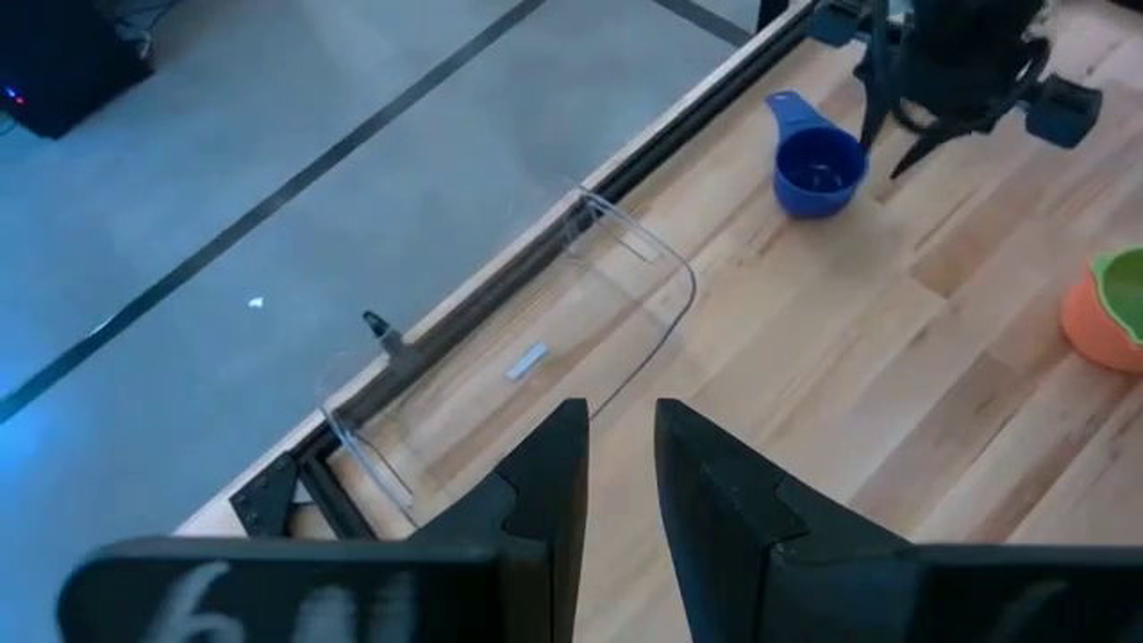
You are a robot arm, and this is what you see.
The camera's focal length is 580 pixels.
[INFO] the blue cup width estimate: 7 cm.
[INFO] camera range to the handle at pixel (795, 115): 52 cm.
